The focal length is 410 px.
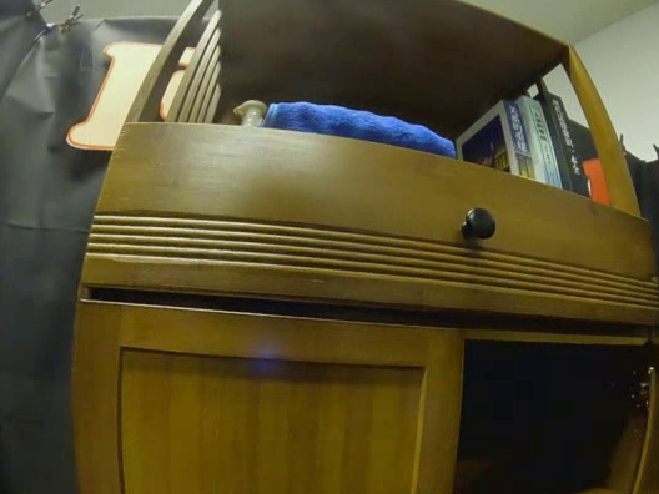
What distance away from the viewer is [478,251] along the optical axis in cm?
28.8

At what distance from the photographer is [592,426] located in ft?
1.196

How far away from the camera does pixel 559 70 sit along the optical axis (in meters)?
0.605

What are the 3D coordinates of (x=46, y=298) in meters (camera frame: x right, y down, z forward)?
(-0.421, 0.066, 0.484)

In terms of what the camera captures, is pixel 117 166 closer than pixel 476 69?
Yes

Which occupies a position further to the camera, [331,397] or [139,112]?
[139,112]

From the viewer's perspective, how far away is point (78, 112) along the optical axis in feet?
2.011

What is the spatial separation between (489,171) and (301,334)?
0.728ft

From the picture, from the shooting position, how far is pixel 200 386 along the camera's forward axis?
22.7 centimetres

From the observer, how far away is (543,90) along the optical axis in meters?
0.584

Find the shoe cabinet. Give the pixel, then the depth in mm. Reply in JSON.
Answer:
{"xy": [358, 223], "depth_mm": 273}

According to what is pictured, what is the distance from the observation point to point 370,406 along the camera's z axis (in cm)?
25.0

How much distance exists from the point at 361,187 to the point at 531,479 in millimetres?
452

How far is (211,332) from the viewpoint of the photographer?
0.768 feet

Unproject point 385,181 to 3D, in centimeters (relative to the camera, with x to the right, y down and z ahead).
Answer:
(4.1, -5.6, 29.2)

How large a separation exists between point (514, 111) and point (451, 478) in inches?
22.70

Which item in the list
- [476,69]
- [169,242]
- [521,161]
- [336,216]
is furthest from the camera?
[476,69]

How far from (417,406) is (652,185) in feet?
4.228
